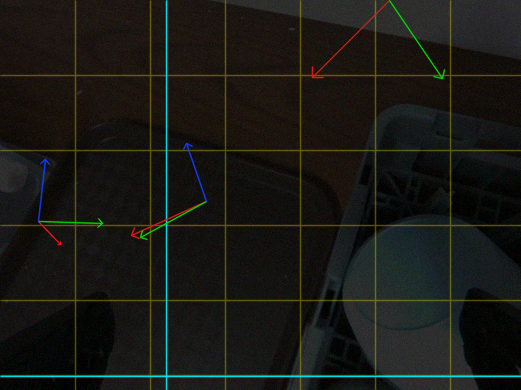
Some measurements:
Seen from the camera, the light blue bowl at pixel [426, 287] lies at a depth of 197 millimetres.
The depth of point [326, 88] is 372 millimetres.
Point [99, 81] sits 432 millimetres from the camera.
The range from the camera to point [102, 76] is 433 millimetres.
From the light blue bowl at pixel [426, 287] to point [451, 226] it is 44 millimetres.
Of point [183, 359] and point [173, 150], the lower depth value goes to point [183, 359].
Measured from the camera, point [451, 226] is 212 millimetres away.
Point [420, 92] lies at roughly 351 millimetres from the camera.
